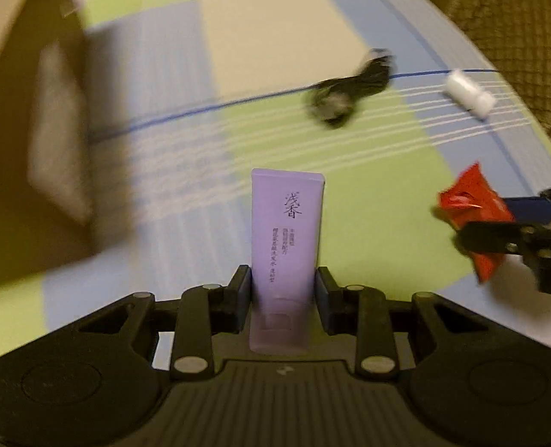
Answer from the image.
From the viewpoint of this shot, is the purple tube @ (285,241) under 85 millimetres away? no
How far does the camera sit from point (345,384), in millimetres? 57
Judge whether point (126,259) lies more than 300 millimetres away from the camera. no
Need depth of point (73,173) from the camera. Report lengths in millimetres. 168
